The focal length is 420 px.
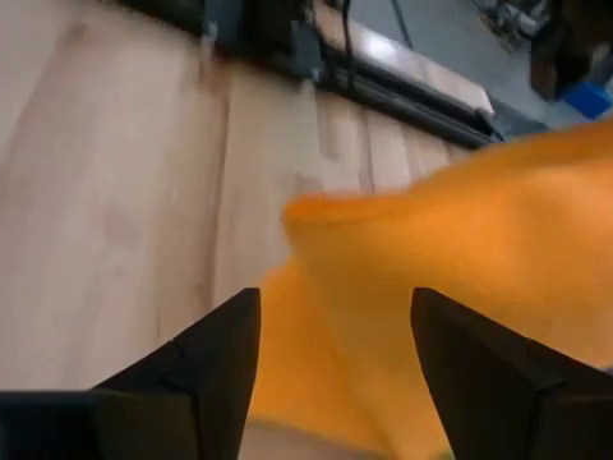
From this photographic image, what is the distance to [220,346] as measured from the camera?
0.071 metres

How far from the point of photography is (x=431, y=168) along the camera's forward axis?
0.479 metres

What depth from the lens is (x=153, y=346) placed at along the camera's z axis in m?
0.233

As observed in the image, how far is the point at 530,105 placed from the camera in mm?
3317

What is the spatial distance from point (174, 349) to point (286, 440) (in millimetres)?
201

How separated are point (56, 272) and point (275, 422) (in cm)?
15.1

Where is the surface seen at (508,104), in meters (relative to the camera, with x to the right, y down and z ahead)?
(1.508, -0.937, 3.093)

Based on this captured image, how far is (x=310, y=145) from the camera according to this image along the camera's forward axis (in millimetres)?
393

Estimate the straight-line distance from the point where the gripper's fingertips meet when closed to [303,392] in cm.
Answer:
15.9

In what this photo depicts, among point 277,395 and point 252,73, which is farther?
point 252,73

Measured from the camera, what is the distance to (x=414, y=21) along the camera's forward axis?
3.065m

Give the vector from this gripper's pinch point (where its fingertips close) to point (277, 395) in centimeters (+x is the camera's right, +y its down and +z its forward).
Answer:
(-2.7, 7.9, 13.7)

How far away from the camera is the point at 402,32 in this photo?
285.6 centimetres

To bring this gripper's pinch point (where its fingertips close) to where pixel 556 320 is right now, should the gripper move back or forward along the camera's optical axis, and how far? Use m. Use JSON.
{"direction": "forward", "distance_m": 0.047}

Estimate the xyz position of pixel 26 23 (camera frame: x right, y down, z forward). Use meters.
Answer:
(-0.210, -0.155, 0.307)

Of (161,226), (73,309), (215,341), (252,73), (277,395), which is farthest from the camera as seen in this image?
(252,73)

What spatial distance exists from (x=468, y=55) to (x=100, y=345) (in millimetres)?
3588

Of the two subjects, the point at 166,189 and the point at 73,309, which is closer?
the point at 73,309

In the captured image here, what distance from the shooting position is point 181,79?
0.356m

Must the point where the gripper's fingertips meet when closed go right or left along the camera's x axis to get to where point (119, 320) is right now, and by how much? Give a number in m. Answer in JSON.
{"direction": "left", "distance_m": 0.115}

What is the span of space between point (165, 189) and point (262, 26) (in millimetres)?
200

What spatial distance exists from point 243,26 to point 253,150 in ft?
0.438

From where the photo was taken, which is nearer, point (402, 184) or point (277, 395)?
point (277, 395)

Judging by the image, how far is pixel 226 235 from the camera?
296 mm

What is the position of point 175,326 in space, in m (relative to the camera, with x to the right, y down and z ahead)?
(-0.078, 0.057, 0.245)

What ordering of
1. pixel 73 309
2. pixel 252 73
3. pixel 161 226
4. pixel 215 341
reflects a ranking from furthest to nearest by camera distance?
pixel 252 73 > pixel 161 226 > pixel 73 309 > pixel 215 341

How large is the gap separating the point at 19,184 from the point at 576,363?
0.927 feet
